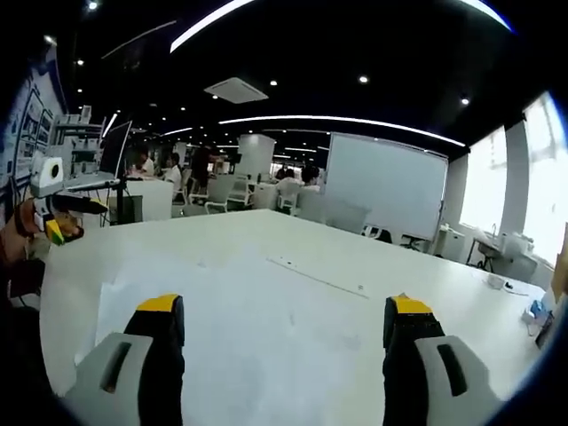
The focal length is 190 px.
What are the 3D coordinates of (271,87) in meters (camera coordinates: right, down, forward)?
(-0.273, -2.538, 3.050)

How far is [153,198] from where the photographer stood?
1.72 meters

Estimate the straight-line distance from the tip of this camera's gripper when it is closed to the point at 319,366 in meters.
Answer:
0.16

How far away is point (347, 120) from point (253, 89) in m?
2.26

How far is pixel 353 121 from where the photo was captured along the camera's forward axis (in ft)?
12.22

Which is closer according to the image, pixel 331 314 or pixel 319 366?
pixel 319 366

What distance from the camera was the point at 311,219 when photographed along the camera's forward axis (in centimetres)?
121.8

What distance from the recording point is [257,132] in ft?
15.81

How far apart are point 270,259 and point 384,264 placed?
16.52 inches

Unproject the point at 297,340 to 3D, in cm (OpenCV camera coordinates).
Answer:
(1.9, 18.8, 23.5)

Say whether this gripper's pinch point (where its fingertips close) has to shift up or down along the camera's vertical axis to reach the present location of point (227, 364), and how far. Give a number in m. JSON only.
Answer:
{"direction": "down", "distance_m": 0.130}

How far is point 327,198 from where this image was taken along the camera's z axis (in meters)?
1.22

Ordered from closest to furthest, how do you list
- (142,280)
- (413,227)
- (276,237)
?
(142,280) < (276,237) < (413,227)

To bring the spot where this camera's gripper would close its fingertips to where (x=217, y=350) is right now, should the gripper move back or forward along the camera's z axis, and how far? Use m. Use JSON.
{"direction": "forward", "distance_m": 0.060}

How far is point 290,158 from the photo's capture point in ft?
15.88

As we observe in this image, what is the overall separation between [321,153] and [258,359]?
10.281 feet

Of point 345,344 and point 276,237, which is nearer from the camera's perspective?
point 345,344

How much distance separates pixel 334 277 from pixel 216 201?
228.5cm

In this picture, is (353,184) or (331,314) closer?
(331,314)

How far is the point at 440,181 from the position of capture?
98.0cm

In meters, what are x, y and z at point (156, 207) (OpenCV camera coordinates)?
(-1.470, -0.096, 1.771)

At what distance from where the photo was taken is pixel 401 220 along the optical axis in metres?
1.14

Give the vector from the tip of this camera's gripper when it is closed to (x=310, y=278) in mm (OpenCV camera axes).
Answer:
(51, 100, 314)

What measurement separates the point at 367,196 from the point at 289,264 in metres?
0.94

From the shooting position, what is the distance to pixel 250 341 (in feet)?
0.72

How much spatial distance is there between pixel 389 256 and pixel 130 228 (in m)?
1.00

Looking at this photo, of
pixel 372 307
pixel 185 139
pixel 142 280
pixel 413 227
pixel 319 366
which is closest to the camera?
pixel 319 366
